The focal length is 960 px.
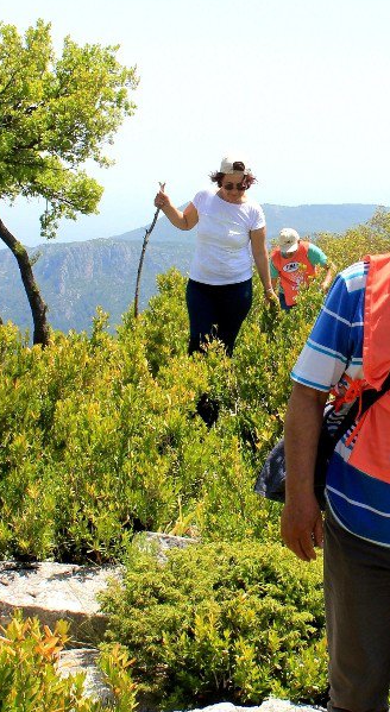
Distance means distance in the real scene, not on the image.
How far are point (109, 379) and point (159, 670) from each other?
3256mm

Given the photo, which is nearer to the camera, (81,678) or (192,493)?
(81,678)

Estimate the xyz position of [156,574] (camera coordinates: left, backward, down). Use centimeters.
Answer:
(16, -406, 92)

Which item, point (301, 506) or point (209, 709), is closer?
point (301, 506)

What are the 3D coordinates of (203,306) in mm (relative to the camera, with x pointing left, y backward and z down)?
(-70, -7450, -387)

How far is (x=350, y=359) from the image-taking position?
2.41 metres

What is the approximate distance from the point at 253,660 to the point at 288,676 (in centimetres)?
14

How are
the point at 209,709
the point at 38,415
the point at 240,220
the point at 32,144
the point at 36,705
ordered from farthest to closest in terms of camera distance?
the point at 32,144 → the point at 240,220 → the point at 38,415 → the point at 209,709 → the point at 36,705

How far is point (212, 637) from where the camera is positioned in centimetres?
353

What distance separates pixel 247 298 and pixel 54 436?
2233mm

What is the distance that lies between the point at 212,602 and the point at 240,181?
3.96m

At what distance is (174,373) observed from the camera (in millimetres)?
6792

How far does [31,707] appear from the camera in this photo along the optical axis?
83.2 inches

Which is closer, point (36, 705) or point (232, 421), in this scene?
point (36, 705)

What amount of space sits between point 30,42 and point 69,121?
11.6 feet

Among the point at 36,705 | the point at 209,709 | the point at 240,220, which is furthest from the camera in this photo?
the point at 240,220

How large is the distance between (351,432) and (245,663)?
4.79ft

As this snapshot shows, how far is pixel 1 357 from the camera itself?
667 centimetres

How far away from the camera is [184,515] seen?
5329mm

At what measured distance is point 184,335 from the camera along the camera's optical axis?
937cm

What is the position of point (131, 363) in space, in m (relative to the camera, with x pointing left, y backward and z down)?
(0.46, -6.96, 0.05)

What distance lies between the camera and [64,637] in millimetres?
2417

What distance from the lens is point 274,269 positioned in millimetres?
9909
